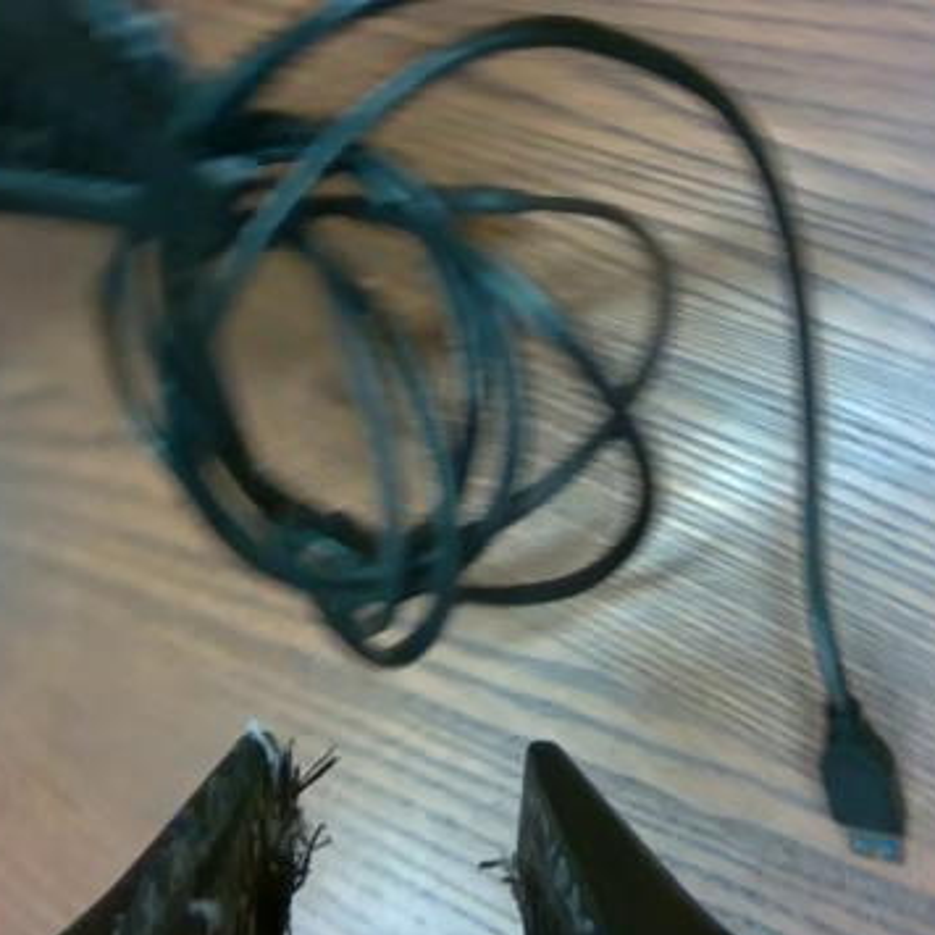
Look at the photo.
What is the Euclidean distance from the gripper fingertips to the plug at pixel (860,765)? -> Roughly 169 millimetres.
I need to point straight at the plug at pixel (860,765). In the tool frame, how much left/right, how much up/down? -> 112 millimetres to the right and 87 millimetres down.
